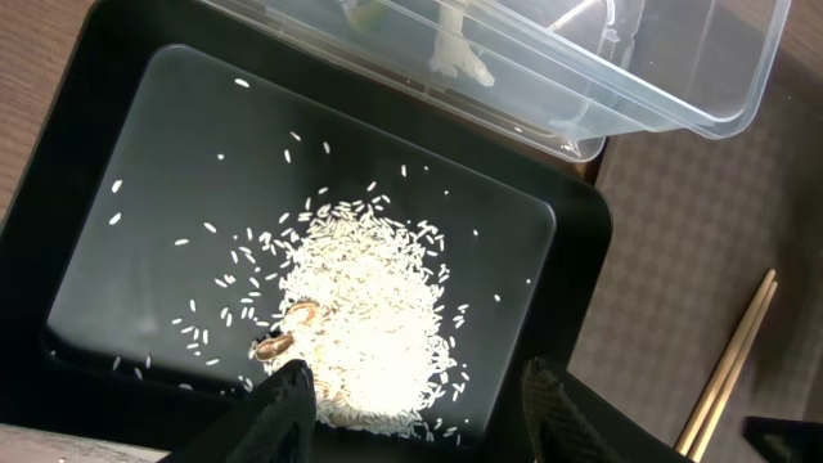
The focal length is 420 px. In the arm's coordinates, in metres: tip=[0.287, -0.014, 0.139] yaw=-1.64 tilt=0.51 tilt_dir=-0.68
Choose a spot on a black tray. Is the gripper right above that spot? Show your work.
Black tray: pixel (61, 398)
Where the gripper would land: (333, 282)
Offset right in the picture ≈ -0.121 m
Offset up in the picture ≈ -0.044 m
Picture right, in the arm's axes = (cos(yaw), sin(yaw)) = (cos(-1.64), sin(-1.64)) = (-0.069, -0.998)
Picture up, in the arm's axes = (-sin(yaw), cos(yaw)) = (0.998, -0.069)
Move = offset right × picture right + offset up × picture up = -0.121 × (-0.069, -0.998) + (-0.044) × (0.998, -0.069) = (-0.036, 0.124) m
Target = tip + move = (0.287, -0.014) + (-0.036, 0.124) = (0.251, 0.110) m
Distance to move = √((-0.036)² + 0.124²) = 0.129 m
Lined up (within 0.02 m)? 0.129 ≥ 0.02, so no
